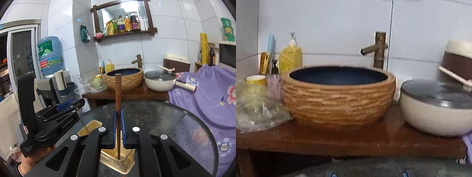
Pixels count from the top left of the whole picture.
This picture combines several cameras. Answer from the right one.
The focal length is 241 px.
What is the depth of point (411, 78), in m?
1.081
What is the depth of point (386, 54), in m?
1.037
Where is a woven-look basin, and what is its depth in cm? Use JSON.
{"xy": [338, 97], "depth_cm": 64.0}
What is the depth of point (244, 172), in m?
0.692
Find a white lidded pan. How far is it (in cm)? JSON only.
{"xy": [444, 105], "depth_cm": 65.4}
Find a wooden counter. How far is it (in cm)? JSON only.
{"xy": [332, 138], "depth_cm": 67.0}
